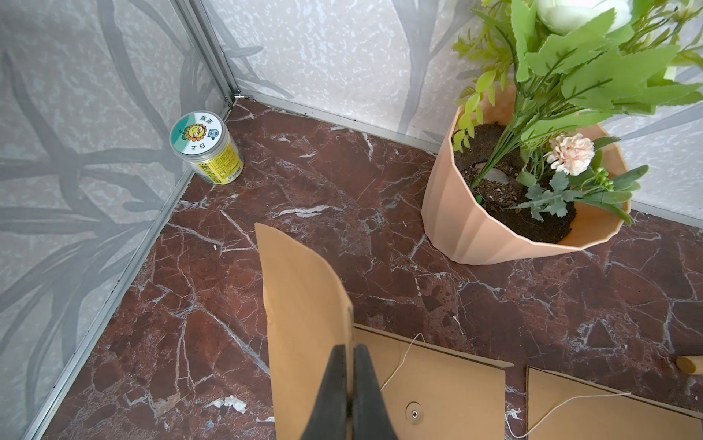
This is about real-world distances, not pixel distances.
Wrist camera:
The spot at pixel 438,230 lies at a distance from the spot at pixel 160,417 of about 44.8 cm.
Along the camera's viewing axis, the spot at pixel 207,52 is 45.8 cm out.
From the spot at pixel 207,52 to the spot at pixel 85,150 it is 25.5 cm.
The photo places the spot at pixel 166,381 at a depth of 34.0 cm.
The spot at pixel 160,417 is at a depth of 32.5 cm.
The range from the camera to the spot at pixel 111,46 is 33.2 cm.
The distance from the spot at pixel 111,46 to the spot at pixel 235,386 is 46.6 cm.
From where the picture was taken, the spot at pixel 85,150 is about 33.7 cm away.
